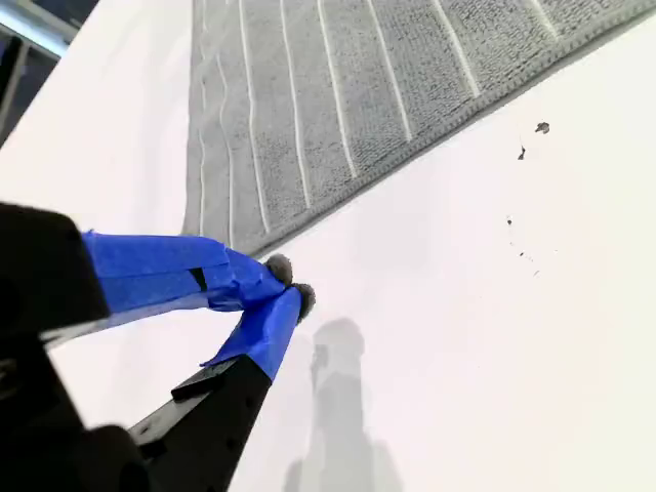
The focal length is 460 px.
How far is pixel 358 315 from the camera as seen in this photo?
6.18 inches

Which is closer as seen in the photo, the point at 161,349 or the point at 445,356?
the point at 445,356

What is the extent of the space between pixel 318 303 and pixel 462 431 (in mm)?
69

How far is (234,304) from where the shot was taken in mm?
118

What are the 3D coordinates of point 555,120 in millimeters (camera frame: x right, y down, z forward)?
(62, -35, 130)

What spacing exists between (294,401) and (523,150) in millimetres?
112

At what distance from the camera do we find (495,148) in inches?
5.52

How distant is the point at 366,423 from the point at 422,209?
70 mm

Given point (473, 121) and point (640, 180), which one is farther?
point (473, 121)

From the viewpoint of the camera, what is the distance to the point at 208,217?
0.247 meters

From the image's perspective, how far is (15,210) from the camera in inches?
2.54

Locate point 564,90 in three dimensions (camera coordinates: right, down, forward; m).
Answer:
(0.065, -0.043, 0.131)

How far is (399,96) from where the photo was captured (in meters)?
0.173

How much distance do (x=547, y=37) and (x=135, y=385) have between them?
0.238 meters

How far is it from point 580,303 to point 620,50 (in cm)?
6.9

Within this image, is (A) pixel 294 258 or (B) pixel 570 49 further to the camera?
(A) pixel 294 258

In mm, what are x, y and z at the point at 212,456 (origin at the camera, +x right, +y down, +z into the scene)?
(-22, 38, 85)

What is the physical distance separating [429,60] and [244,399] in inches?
5.23

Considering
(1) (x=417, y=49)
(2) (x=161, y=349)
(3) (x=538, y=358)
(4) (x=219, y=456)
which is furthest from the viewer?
(2) (x=161, y=349)

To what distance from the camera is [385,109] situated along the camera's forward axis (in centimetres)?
17.7

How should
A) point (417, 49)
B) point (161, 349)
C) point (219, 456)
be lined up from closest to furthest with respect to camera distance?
point (219, 456)
point (417, 49)
point (161, 349)

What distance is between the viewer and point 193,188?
271 mm

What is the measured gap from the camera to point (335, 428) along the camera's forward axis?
14.9cm
